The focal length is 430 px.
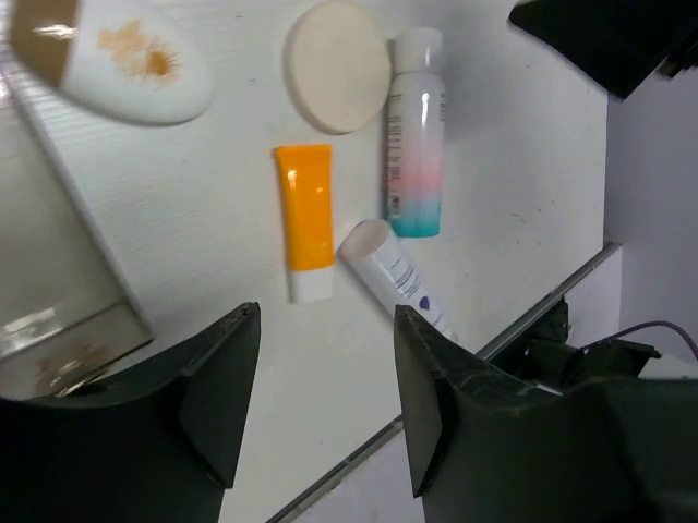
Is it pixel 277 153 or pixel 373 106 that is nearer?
pixel 277 153

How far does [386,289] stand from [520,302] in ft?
0.936

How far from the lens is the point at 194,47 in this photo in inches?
9.44

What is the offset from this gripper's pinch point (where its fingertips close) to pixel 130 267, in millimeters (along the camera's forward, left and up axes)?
(110, 123, 16)

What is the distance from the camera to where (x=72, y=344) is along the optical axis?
8.70 inches

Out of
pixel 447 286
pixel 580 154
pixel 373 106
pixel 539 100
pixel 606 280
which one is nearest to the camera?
pixel 373 106

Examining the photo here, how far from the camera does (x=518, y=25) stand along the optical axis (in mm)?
241

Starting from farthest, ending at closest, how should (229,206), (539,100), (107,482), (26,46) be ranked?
1. (539,100)
2. (229,206)
3. (26,46)
4. (107,482)

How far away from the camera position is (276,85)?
29.2cm

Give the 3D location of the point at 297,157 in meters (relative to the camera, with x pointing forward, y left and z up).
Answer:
(0.303, 0.031, 0.077)

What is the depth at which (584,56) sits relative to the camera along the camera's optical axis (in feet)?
0.760

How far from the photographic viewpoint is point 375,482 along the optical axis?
0.440 metres

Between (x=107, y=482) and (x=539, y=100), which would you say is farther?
(x=539, y=100)

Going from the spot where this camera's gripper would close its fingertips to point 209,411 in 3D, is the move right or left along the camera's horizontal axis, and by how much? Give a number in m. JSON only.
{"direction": "left", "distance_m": 0.024}

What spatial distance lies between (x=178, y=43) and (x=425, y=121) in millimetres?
182

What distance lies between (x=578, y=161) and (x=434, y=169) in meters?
0.342

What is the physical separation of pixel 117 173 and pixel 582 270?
0.642 m

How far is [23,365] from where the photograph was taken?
221mm

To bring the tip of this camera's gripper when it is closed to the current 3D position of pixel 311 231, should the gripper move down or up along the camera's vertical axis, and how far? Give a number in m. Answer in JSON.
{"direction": "up", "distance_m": 0.042}

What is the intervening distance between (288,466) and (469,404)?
35.0 cm

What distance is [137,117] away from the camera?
0.233 m

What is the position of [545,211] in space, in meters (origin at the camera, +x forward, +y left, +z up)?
(0.546, -0.263, 0.069)

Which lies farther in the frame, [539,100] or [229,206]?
[539,100]

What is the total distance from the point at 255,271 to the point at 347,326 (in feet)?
0.348

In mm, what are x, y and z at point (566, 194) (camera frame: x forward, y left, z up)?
(569, -302, 95)

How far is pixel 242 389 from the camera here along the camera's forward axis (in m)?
0.124

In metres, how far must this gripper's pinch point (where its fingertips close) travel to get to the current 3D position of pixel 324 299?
0.183
